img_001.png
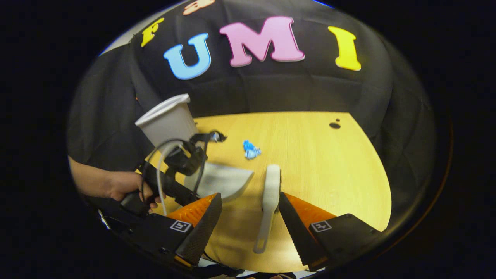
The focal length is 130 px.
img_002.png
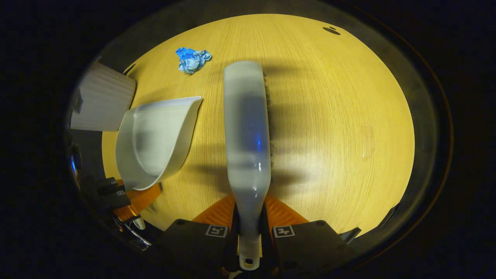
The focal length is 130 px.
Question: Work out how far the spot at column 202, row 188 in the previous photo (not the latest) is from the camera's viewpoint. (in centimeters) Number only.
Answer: 32.2

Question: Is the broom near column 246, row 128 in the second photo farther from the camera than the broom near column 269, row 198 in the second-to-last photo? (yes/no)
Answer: no

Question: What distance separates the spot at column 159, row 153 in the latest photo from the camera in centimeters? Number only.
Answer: 17.0

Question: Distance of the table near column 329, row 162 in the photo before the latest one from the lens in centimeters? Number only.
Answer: 32.3

